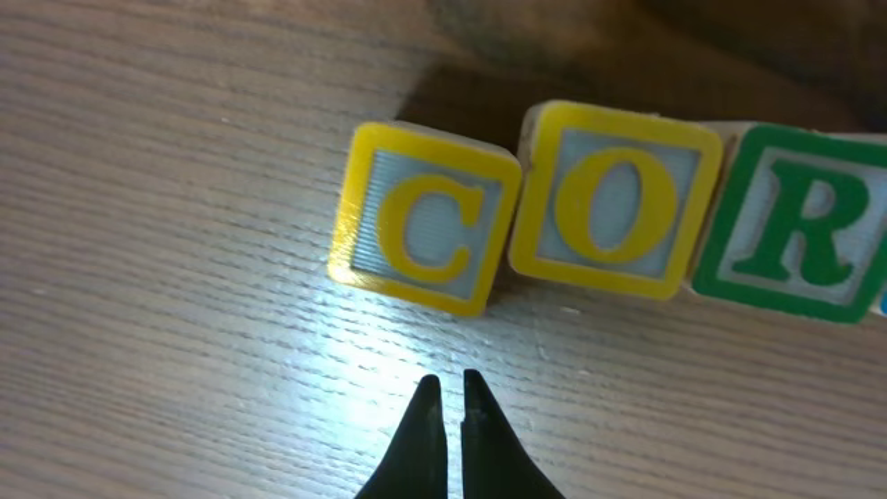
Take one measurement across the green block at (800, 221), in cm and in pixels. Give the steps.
True size: about 2.9 cm
Edge pixels: (783, 310), (817, 135)
Apparent size = sqrt((817 - 783)^2 + (310 - 135)^2) = 178 px
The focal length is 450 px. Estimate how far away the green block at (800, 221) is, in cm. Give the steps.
Depth = focal length * true size / apparent size = 450 * 2.9 / 178 = 7.3 cm
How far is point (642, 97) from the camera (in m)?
0.098
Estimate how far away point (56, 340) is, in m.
0.128
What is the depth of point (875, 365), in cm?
10.8
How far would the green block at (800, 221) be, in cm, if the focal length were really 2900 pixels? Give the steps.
Depth = focal length * true size / apparent size = 2900 * 2.9 / 178 = 47.2 cm
